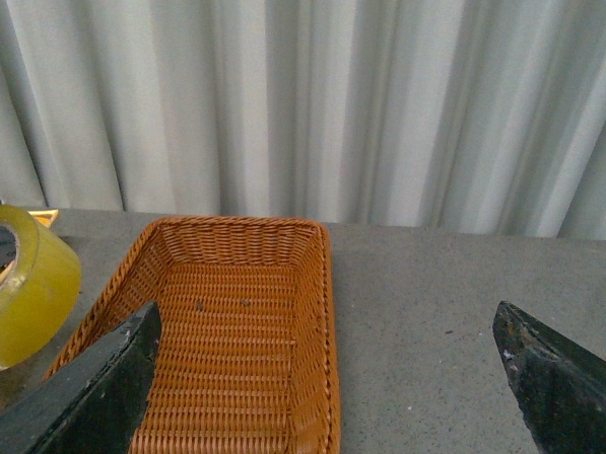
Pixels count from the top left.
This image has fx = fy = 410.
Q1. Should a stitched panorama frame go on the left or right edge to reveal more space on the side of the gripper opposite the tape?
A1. Right.

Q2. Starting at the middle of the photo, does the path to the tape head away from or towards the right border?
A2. Away from.

